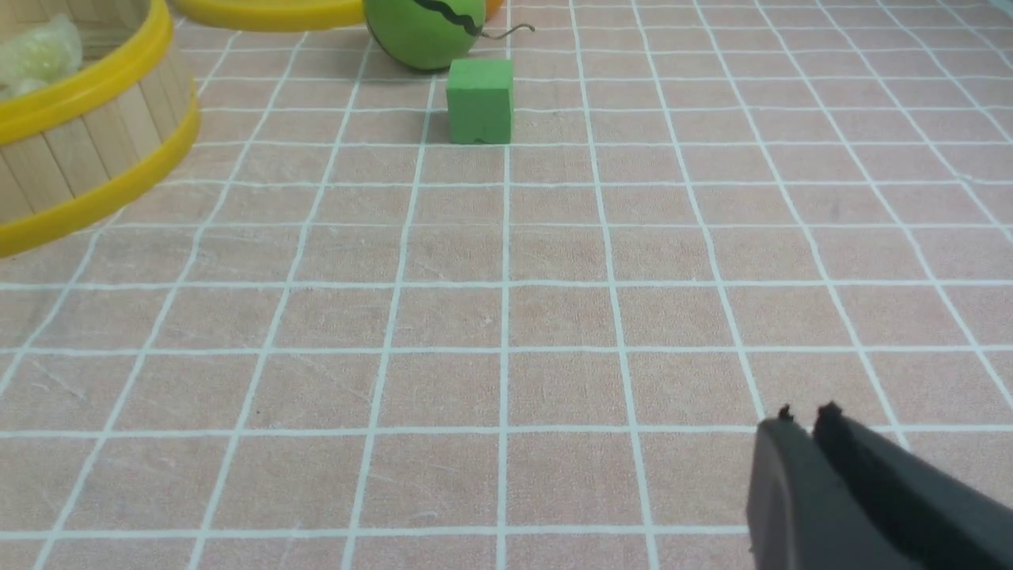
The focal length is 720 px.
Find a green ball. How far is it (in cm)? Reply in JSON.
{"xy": [423, 31], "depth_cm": 43.0}
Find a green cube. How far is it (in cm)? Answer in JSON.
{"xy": [479, 100], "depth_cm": 38.7}
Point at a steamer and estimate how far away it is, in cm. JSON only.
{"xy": [87, 150], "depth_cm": 33.5}
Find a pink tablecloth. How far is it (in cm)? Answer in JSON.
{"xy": [554, 316], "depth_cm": 30.5}
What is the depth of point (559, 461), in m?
0.253
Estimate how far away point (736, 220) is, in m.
0.353
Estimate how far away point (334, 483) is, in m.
0.246
